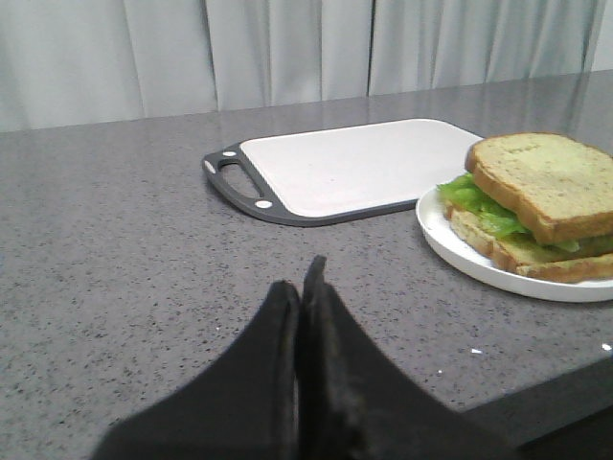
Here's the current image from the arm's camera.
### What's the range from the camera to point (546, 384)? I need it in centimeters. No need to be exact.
26

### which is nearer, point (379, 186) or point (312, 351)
point (312, 351)

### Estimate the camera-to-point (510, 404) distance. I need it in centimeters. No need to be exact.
25

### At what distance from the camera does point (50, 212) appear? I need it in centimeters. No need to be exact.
45

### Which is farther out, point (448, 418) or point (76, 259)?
point (76, 259)

